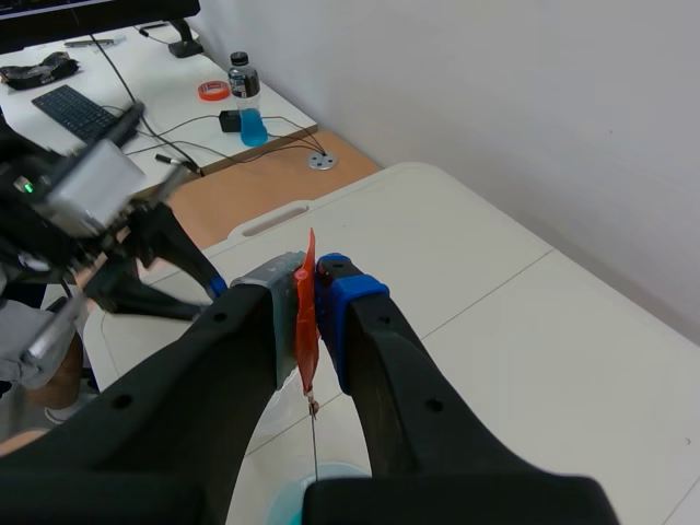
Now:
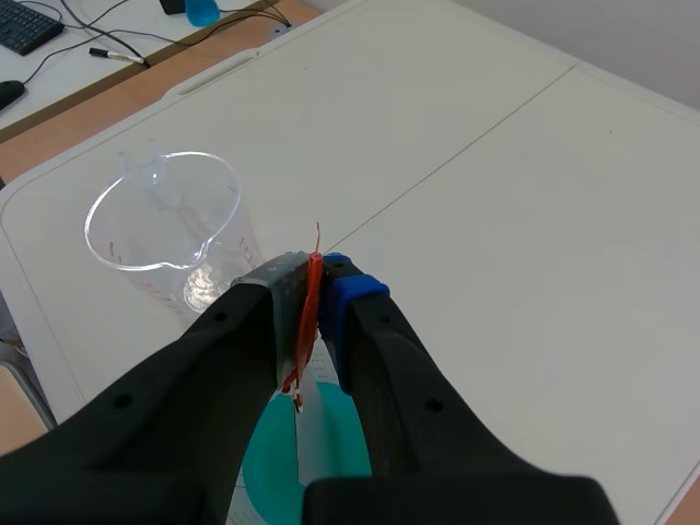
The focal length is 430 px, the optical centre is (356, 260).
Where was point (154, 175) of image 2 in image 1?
hidden
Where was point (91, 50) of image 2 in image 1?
[157, 156]
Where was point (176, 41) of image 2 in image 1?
[229, 156]
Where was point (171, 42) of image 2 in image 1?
[224, 157]
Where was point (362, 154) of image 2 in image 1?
hidden
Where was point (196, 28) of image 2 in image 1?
[246, 147]
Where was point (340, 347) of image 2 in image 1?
on the gripper
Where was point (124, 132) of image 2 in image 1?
hidden
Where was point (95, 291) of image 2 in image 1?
hidden
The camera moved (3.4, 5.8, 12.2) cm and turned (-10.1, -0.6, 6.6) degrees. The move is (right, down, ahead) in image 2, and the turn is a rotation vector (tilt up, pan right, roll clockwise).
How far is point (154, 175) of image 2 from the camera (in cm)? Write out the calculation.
Same point in image 1: hidden, so can't triangulate
Estimated depth: about 28.5 cm
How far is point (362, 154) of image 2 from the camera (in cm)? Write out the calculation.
Same point in image 1: hidden, so can't triangulate
Estimated depth: about 39.4 cm
